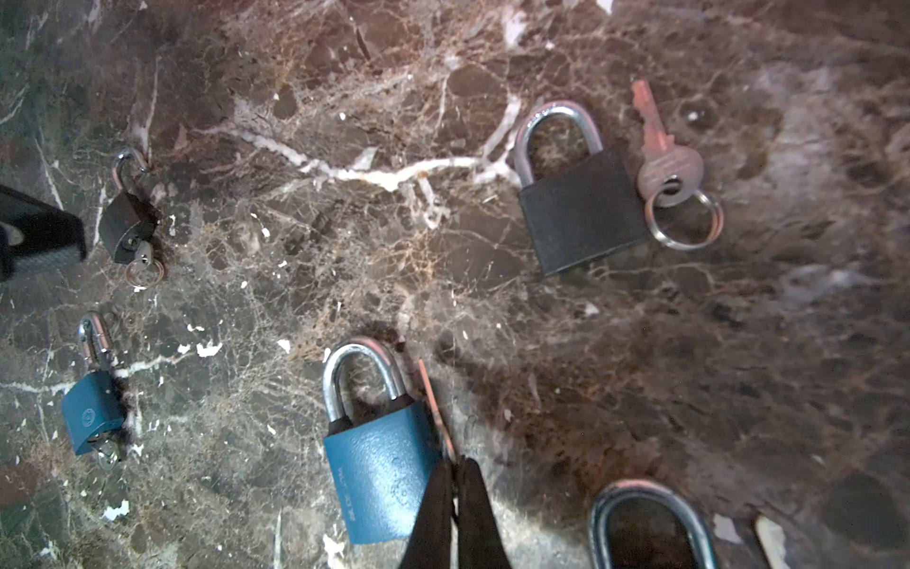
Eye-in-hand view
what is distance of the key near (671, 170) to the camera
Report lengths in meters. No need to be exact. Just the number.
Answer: 0.09
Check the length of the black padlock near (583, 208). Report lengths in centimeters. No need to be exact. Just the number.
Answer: 5
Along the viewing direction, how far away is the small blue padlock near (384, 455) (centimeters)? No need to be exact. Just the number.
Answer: 11
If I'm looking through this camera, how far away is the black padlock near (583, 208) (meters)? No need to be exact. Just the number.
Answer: 0.10
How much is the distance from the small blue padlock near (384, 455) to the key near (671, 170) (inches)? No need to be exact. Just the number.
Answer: 5
